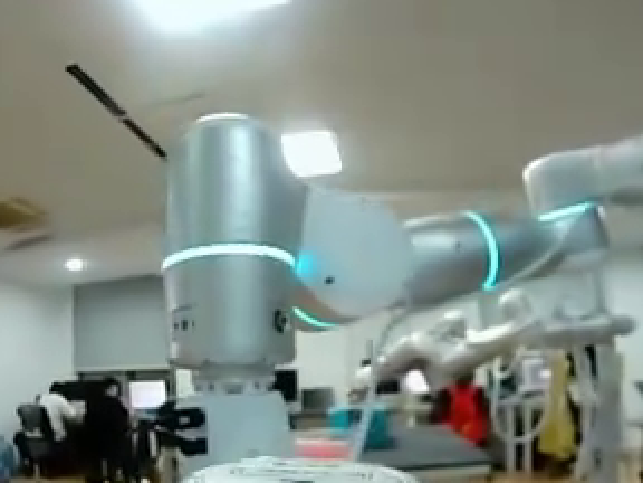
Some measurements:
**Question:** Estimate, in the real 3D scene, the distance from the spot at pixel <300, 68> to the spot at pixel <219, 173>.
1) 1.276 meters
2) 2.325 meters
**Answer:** 2)

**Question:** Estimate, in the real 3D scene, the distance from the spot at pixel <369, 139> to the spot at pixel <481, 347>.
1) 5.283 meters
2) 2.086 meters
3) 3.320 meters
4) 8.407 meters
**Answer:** 2)

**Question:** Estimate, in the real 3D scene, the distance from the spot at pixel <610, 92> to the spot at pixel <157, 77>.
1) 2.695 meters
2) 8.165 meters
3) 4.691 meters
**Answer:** 1)

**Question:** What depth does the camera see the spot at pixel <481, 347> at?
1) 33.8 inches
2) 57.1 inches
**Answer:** 2)

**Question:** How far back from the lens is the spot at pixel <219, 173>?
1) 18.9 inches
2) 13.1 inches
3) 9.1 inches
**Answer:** 2)

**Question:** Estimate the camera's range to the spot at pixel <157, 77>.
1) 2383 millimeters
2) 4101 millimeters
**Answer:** 1)

